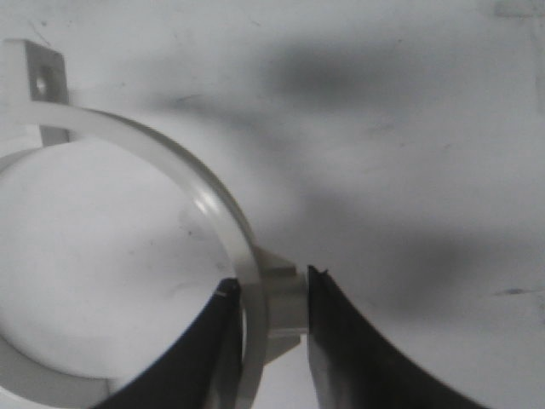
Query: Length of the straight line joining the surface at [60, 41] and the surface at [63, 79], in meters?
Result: approx 0.063 meters
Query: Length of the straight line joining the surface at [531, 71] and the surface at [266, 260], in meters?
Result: approx 0.144 meters
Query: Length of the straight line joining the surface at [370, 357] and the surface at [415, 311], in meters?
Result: approx 0.133 meters
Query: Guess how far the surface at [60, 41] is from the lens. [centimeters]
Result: That's 17.5 centimeters.
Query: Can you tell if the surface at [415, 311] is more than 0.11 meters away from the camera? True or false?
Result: true
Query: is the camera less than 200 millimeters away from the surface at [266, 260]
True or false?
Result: true
